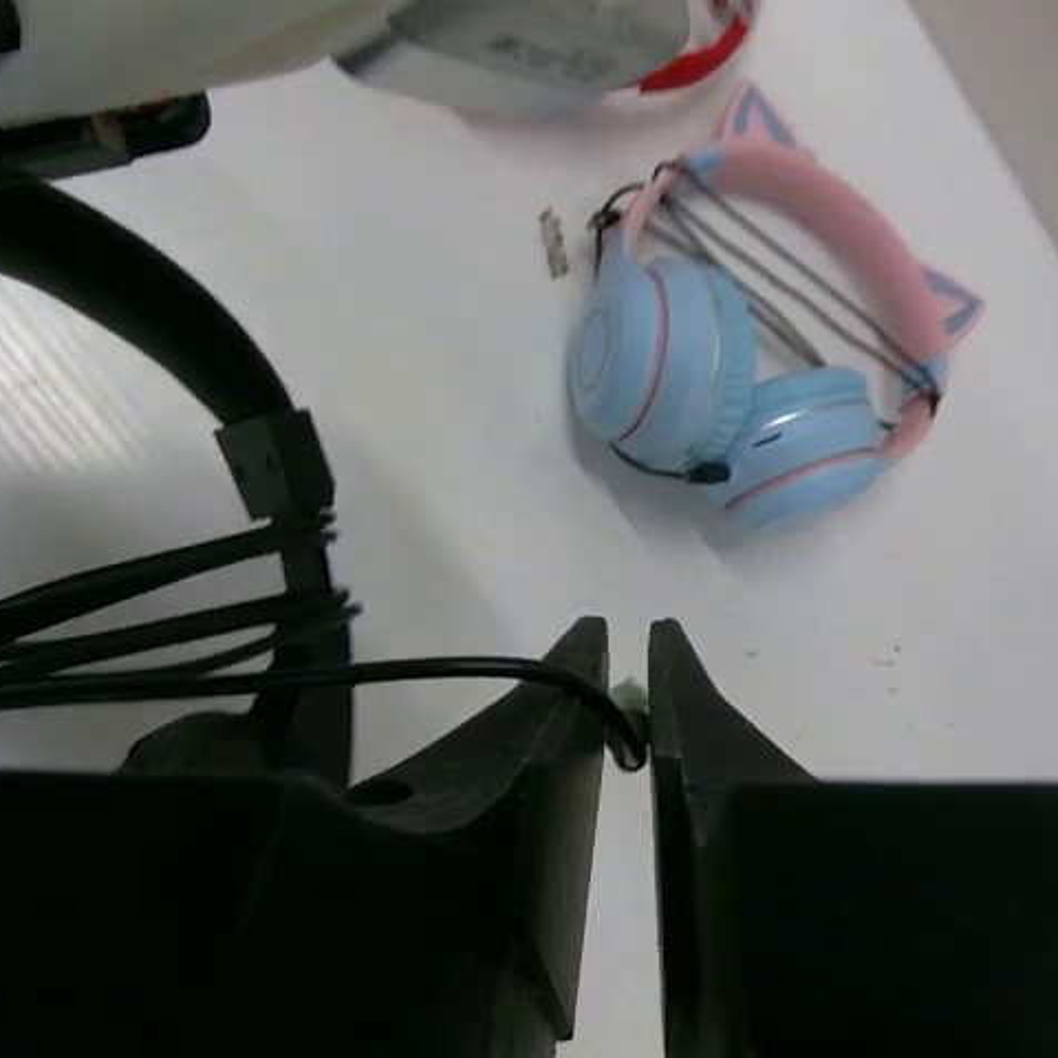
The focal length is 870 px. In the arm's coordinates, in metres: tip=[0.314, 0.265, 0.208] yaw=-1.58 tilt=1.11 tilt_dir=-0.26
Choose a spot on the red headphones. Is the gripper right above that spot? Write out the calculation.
Red headphones: pixel (713, 60)
Where the gripper would land: (403, 654)
Offset right in the image ≈ 0.115 m
Offset up in the image ≈ 0.269 m
Image right, in the arm's axes = (cos(yaw), sin(yaw)) = (cos(-1.58), sin(-1.58)) = (-0.009, -1.000)
Image up, in the arm's axes = (-sin(yaw), cos(yaw)) = (1.000, -0.009)
Move = offset right × image right + offset up × image up = 0.115 × (-0.009, -1.000) + 0.269 × (1.000, -0.009) = (0.268, -0.117) m
Target = tip + move = (0.314, 0.265) + (0.268, -0.117) = (0.582, 0.148) m
Distance to move = √(0.268² + (-0.117)²) = 0.292 m
Lined up (within 0.02 m)? 0.292 ≥ 0.02, so no
